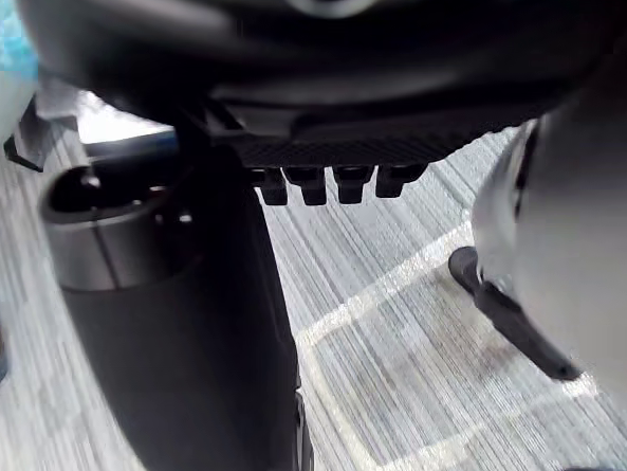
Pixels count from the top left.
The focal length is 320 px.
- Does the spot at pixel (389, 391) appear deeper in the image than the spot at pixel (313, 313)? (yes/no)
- No.
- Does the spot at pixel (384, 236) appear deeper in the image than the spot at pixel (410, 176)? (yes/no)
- Yes.
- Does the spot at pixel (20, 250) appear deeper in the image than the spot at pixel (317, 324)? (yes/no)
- Yes.
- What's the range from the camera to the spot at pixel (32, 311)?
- 1.104 m.
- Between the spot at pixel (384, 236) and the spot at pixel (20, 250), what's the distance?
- 1.366 m.
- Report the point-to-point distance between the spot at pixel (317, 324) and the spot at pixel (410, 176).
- 0.559 m.
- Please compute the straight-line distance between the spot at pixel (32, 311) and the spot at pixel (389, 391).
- 1.241 m.
